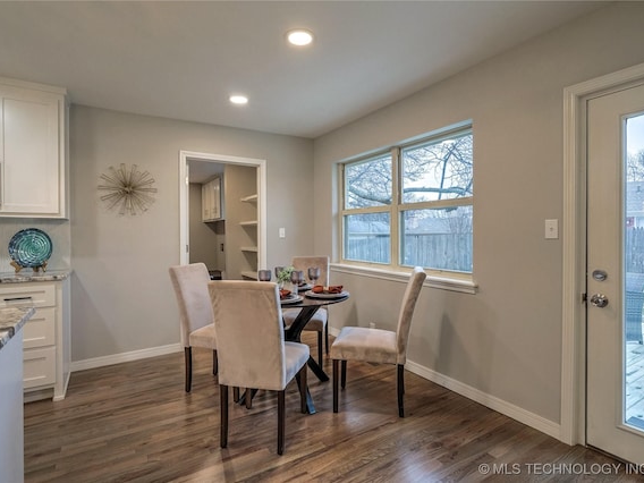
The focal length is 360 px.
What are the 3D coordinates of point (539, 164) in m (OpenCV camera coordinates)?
(1.34, -0.47, 2.20)

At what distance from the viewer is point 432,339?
294cm

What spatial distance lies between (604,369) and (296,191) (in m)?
3.42

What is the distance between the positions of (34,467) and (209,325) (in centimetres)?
124

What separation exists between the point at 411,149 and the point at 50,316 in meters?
3.27

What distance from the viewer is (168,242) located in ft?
12.1

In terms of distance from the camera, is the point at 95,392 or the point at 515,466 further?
the point at 95,392

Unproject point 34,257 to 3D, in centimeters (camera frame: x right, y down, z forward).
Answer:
(-241, 14, 300)

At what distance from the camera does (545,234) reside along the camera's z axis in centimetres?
217

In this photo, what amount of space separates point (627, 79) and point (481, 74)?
0.92 metres

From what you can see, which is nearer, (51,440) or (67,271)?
(51,440)

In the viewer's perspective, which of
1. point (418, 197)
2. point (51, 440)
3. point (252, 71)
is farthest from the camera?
point (418, 197)

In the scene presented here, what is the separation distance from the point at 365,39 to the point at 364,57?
0.73 feet

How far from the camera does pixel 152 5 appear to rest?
6.20 feet

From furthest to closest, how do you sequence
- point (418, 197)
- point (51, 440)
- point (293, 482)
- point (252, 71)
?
point (418, 197), point (252, 71), point (51, 440), point (293, 482)

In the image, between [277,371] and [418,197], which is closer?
[277,371]

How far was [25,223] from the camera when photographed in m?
3.03

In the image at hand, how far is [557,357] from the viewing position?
2121mm

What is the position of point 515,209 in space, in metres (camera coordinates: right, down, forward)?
(1.27, -0.21, 2.35)

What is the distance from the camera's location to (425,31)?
6.97ft

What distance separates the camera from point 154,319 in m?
3.61

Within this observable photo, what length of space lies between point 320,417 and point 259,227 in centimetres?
246

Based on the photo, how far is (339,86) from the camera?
9.62ft
